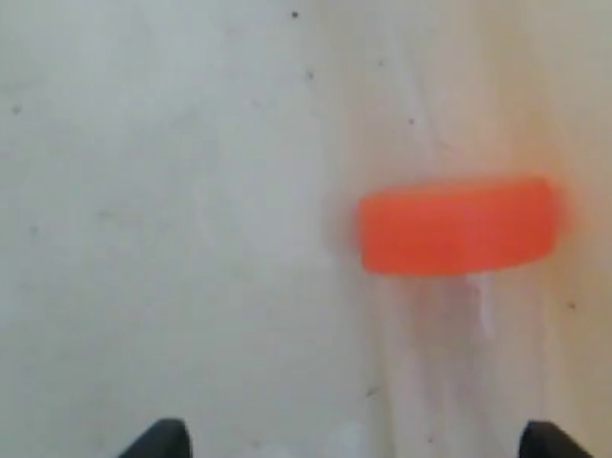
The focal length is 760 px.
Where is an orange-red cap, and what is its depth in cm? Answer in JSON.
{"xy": [424, 244], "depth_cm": 13.5}
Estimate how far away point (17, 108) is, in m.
0.130
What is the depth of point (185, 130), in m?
0.137
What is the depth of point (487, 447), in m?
0.161
